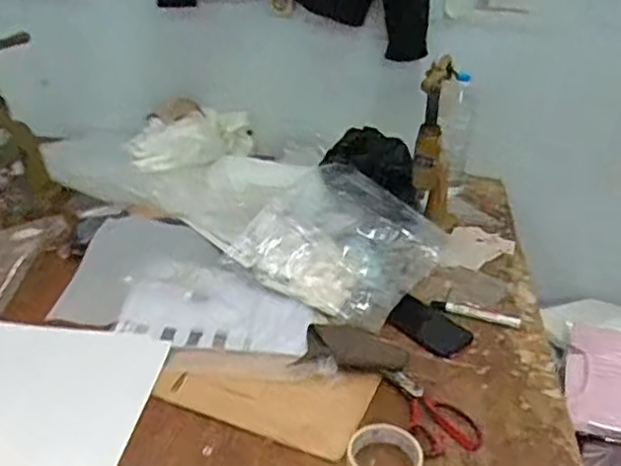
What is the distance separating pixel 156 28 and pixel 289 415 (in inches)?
39.61

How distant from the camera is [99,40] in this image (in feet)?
4.928

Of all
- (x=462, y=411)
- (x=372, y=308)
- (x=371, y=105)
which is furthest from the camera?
(x=371, y=105)

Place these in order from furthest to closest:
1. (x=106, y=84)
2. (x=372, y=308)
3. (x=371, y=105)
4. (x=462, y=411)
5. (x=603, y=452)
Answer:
1. (x=106, y=84)
2. (x=371, y=105)
3. (x=603, y=452)
4. (x=372, y=308)
5. (x=462, y=411)

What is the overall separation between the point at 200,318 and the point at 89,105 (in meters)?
0.860

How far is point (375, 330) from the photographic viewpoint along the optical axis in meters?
0.989

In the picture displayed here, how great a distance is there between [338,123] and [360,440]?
85.1 cm

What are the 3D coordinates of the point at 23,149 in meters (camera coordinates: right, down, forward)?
(-0.532, -0.154, 1.191)

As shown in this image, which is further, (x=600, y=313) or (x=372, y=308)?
(x=600, y=313)

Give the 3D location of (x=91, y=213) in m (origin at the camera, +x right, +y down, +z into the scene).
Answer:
(-0.416, -0.037, 1.221)

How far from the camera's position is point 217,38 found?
4.745 ft

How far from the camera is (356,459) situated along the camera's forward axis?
767 millimetres

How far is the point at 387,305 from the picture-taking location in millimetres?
1012

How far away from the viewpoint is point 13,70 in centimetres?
149.7

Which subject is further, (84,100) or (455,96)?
(84,100)

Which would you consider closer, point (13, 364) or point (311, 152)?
point (13, 364)

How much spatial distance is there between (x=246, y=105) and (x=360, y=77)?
0.328m

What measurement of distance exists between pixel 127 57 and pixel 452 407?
1.124 m

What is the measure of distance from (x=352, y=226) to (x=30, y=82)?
920mm

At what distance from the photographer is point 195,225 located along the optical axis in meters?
1.166

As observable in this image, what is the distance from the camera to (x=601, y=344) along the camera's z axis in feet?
4.319

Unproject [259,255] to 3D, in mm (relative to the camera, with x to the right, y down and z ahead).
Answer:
(-85, 37, 1070)

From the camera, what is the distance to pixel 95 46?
59.65 inches
